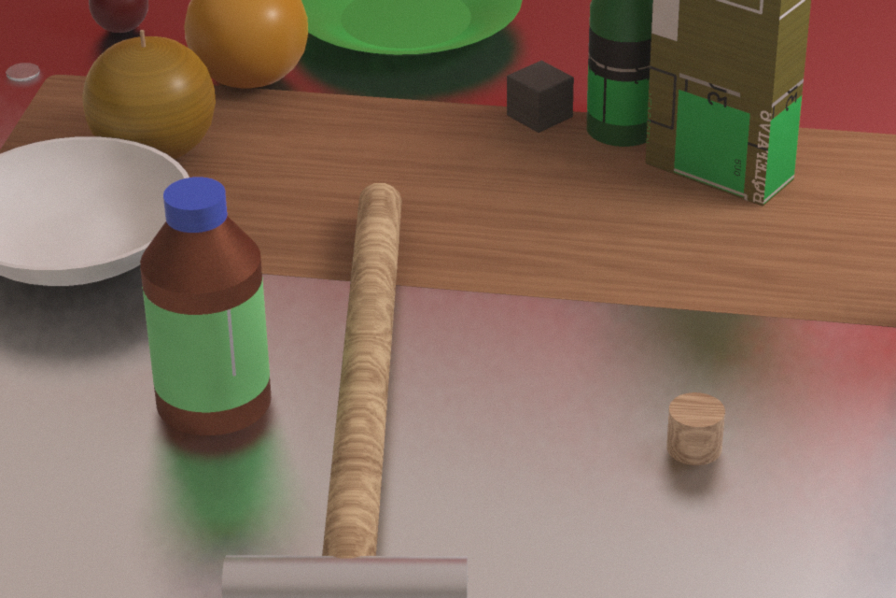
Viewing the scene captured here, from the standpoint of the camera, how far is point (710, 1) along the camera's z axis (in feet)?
3.932

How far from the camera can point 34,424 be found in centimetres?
108.7

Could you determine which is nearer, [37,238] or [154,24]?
[37,238]

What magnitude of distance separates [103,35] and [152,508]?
0.496 metres

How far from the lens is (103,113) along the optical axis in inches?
49.38

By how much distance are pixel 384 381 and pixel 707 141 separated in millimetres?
284

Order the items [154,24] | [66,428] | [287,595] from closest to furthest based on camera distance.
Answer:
[287,595]
[66,428]
[154,24]

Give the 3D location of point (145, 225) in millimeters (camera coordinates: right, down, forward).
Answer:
(-175, -42, 1227)

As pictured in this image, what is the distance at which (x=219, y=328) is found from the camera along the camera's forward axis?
1041mm

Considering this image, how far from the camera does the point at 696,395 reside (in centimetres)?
106.1

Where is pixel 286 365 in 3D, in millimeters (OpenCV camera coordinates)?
(-86, 35, 1125)

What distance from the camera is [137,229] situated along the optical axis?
1.227 m

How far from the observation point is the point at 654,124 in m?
1.267

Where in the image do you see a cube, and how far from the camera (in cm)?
(539, 96), 130.3 cm

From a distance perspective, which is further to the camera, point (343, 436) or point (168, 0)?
point (168, 0)

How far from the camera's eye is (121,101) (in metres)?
1.247

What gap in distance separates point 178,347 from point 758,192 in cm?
38.0

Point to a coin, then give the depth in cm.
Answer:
(22, 72), 138.6 cm

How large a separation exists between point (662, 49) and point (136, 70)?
308 mm
